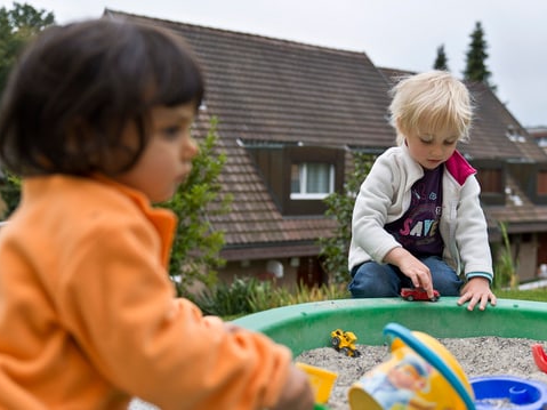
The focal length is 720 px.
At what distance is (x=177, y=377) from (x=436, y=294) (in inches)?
66.8

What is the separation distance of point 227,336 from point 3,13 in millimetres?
32707

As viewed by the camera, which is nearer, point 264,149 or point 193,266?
point 193,266

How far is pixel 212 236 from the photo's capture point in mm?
7901

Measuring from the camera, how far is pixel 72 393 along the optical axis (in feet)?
3.32

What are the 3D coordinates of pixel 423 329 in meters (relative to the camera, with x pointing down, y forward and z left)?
(0.43, 2.49, -0.52)

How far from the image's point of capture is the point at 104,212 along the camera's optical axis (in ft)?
3.16

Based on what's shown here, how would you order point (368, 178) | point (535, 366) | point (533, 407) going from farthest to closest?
point (368, 178)
point (535, 366)
point (533, 407)

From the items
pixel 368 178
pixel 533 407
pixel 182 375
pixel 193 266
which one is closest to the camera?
pixel 182 375

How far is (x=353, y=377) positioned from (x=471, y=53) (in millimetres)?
30516

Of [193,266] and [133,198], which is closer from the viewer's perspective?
[133,198]

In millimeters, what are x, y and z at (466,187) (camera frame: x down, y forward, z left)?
(-64, 2674, -721)

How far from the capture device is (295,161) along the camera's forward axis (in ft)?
39.6

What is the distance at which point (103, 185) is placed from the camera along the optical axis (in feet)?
3.36

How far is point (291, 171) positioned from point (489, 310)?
9653mm

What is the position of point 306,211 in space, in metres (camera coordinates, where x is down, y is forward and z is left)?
(0.12, 12.29, -0.57)

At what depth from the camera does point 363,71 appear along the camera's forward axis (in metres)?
16.5

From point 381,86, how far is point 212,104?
16.8 feet

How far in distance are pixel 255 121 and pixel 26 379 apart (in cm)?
1217

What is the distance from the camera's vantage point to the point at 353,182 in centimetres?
744

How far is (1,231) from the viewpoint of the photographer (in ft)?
3.46

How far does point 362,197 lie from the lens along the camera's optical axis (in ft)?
8.55

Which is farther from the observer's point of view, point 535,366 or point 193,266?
point 193,266
